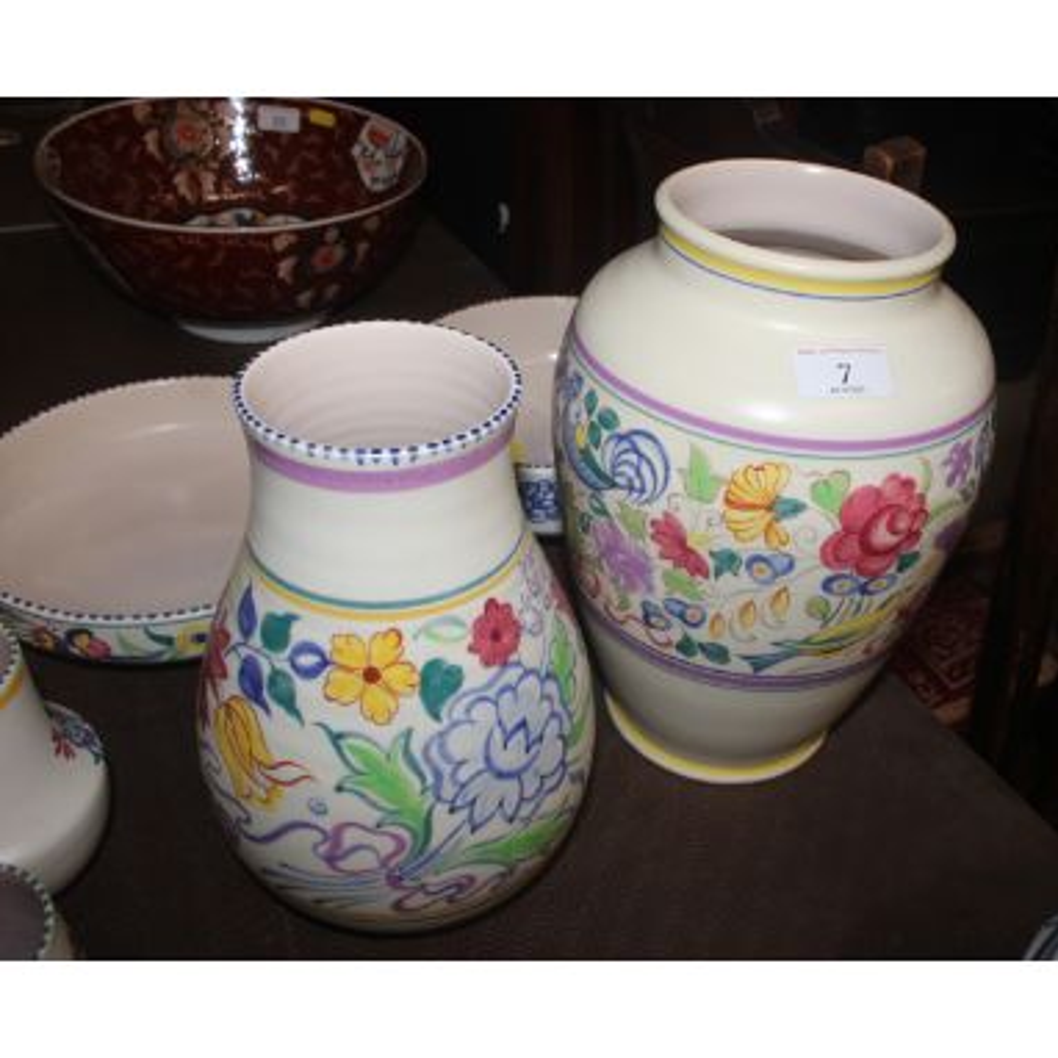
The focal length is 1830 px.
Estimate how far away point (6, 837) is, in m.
0.740
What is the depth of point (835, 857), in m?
0.824
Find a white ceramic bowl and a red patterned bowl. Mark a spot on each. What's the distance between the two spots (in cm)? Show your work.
White ceramic bowl: pixel (535, 366), depth ≈ 105.3 cm
Red patterned bowl: pixel (236, 206), depth ≈ 119.0 cm
Offset across the image ≈ 23.5 cm
Depth offset = 119.0 - 105.3 = 13.7 cm
Total distance = √(offset across the image² + depth offset²) = √(23.5² + 13.7²) = 27.2 cm
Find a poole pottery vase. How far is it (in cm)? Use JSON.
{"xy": [765, 455], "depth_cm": 71.2}
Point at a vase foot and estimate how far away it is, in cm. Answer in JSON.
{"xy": [702, 765], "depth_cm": 85.5}
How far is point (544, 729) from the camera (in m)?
0.700
